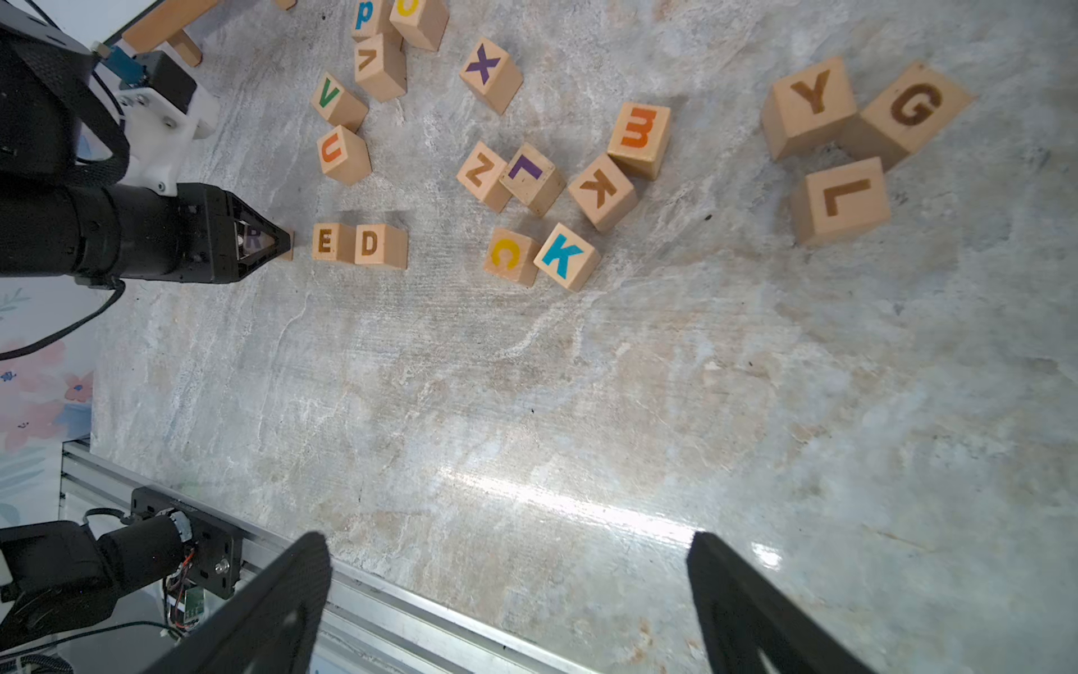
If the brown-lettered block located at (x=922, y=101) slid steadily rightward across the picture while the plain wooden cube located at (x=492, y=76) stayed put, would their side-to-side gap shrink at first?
no
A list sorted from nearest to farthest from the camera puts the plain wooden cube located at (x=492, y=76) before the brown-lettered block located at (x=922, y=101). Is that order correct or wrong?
wrong
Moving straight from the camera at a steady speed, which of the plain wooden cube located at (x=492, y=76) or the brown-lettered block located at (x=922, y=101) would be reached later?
the plain wooden cube
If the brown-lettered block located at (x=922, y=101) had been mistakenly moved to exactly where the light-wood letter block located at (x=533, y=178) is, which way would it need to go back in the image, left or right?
right
